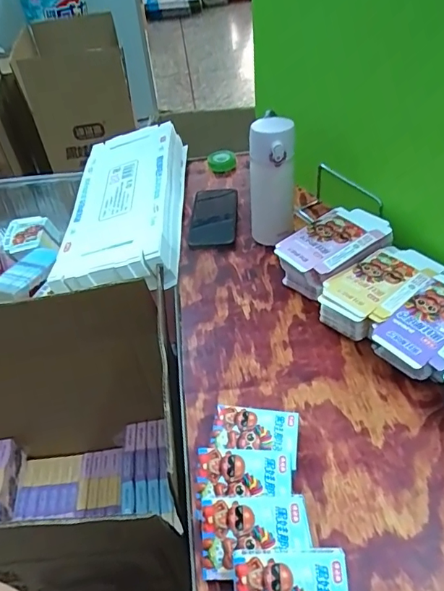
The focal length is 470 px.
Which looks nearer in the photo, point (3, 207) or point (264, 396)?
point (264, 396)

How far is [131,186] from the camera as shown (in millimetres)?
854

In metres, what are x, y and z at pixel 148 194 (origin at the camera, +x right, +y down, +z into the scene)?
(-0.124, -0.171, 0.794)

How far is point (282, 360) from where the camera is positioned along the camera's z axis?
59.0cm

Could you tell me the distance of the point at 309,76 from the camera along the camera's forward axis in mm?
912

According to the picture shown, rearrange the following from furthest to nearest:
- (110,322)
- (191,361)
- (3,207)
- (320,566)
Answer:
(3,207) > (110,322) > (191,361) > (320,566)

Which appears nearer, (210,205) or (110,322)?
(110,322)

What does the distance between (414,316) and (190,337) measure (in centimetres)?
28.6

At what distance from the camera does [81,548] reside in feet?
2.02

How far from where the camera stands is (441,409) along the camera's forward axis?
52.2cm

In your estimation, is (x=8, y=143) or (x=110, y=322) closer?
(x=110, y=322)

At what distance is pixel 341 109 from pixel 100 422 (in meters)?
0.82

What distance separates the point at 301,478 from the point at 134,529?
0.28m

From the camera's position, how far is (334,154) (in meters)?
1.08

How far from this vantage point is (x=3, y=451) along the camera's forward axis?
3.307 feet

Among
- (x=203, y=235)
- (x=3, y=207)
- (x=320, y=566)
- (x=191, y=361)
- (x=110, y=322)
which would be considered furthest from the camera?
(x=3, y=207)

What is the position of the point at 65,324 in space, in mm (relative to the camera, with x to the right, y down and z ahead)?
(-238, 45, 710)

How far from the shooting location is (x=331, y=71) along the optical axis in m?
0.92

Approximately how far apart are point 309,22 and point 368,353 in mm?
587

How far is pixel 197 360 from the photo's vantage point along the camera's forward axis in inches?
24.04

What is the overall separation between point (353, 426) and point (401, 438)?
0.05 metres

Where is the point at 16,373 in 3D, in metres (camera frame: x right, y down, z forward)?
(-0.340, 0.130, 0.771)
